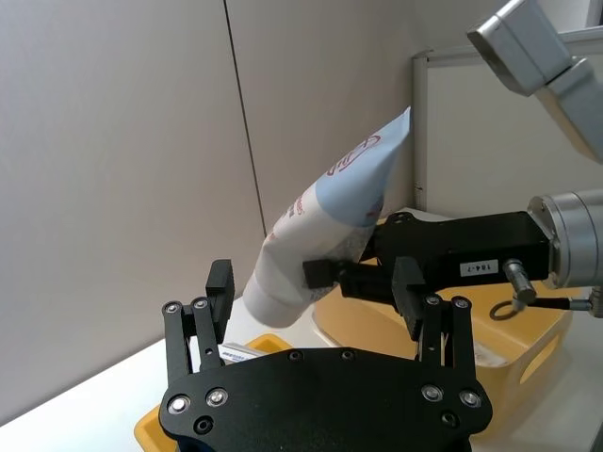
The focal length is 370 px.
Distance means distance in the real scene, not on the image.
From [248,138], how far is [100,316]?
347 millimetres

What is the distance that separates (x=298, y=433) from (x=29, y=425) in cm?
52.2

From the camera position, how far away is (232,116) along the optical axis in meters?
0.578

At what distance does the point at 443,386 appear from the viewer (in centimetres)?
11.0

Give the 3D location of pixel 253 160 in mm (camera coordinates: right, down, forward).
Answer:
(-79, -114, 635)

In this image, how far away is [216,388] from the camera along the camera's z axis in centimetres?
11.3

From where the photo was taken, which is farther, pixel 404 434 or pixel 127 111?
pixel 127 111

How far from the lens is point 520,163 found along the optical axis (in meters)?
0.739

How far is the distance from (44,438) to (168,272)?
9.71 inches

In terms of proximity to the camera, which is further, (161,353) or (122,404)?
(161,353)

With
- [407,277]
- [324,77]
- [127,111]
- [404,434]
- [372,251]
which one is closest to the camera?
[404,434]

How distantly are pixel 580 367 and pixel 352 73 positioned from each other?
610mm

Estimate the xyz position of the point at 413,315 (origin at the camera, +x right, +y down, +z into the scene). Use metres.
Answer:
(0.045, 0.036, 0.148)

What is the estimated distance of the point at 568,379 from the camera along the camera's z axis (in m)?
0.484

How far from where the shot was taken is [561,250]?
20.1 cm

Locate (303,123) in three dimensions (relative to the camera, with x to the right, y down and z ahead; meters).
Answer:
(0.007, -0.191, 0.686)

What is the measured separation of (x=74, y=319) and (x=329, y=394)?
1.602 feet

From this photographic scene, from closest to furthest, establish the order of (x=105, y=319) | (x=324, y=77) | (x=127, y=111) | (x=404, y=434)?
(x=404, y=434), (x=127, y=111), (x=105, y=319), (x=324, y=77)

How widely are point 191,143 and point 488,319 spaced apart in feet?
1.664

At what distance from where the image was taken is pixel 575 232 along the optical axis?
0.200 meters

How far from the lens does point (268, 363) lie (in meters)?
0.121

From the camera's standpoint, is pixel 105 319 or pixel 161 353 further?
pixel 161 353

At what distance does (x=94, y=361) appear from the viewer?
1.698 feet
